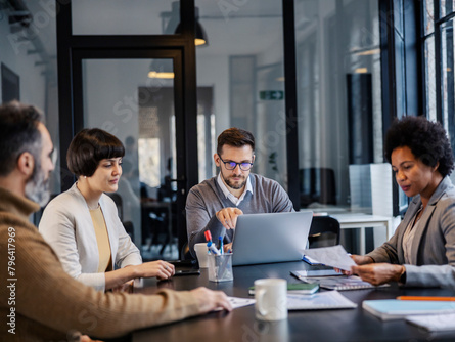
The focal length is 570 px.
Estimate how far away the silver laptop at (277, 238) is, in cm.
248.0
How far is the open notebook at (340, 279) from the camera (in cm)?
211.5
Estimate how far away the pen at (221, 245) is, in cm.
222.9
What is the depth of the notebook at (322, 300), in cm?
173.8
